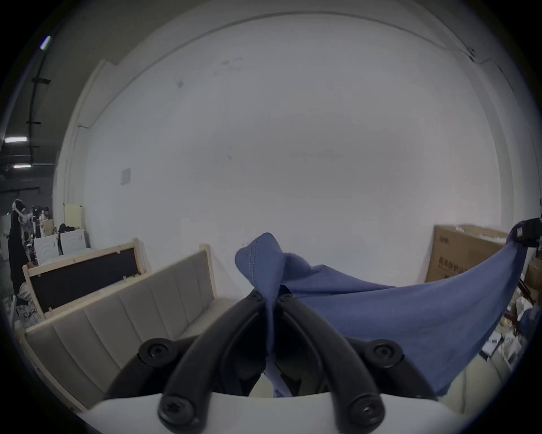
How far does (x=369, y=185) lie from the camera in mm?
782

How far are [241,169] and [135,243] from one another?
4.156 ft

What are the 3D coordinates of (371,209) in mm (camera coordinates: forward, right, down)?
(793, 565, -44)

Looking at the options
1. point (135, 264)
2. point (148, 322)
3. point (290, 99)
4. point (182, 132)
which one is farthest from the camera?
point (135, 264)

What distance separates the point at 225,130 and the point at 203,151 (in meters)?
0.204

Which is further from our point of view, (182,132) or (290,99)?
(182,132)

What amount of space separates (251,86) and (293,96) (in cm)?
31.5

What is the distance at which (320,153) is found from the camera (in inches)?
32.45

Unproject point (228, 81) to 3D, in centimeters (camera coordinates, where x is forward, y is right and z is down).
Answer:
(88.9, -32.1, -101.8)

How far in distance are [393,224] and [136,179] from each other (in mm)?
2080

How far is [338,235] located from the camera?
2.787ft

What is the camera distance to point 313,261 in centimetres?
89.2

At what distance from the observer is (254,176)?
915mm

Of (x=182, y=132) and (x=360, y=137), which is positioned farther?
(x=182, y=132)

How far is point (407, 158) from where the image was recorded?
698 millimetres

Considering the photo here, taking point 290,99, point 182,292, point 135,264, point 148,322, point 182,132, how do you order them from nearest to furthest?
point 148,322 → point 182,292 → point 290,99 → point 182,132 → point 135,264

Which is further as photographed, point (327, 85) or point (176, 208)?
point (176, 208)

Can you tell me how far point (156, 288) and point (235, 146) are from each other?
889mm

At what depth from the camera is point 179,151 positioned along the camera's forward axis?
1016 mm

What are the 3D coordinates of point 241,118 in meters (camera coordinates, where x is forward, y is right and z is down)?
(0.897, -0.190, -0.637)

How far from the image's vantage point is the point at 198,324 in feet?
2.253

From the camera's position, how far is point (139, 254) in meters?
1.210

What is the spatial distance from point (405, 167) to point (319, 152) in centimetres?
55.0
